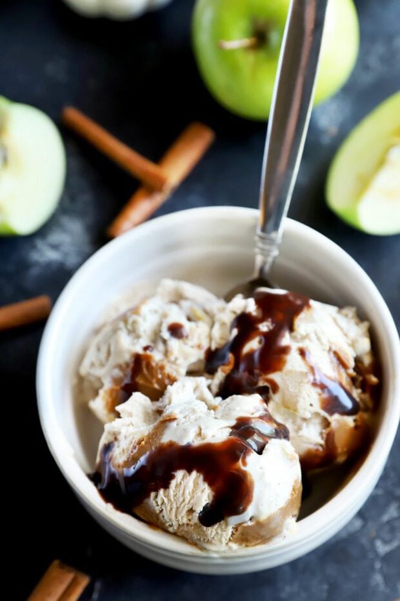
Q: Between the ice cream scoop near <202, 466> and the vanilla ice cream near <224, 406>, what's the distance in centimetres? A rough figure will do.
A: My estimate is 3 centimeters.
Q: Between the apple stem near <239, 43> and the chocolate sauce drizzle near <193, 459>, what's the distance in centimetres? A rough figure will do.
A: My estimate is 17 centimeters.
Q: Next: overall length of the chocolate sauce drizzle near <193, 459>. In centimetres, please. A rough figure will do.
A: 6 centimeters.
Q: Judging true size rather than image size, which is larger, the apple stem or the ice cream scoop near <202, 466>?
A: It'd be the ice cream scoop.
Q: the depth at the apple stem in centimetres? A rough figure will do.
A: It's 49 centimeters away.
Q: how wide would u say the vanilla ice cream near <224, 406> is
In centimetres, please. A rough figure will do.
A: I'd estimate 9 centimeters.
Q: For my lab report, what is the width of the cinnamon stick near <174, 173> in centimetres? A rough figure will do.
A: Maybe 1 centimeter.
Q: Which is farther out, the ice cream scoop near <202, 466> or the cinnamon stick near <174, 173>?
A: The more distant is the cinnamon stick.
